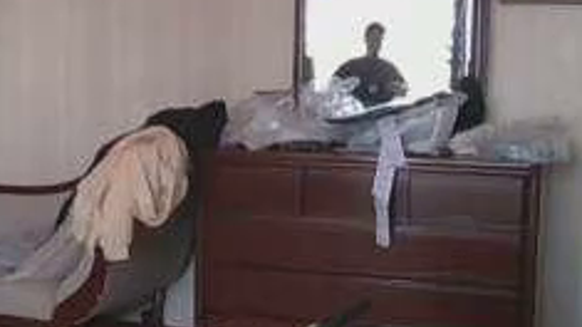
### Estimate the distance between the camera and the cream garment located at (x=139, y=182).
3.23 metres

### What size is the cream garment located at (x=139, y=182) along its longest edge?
0.48 metres

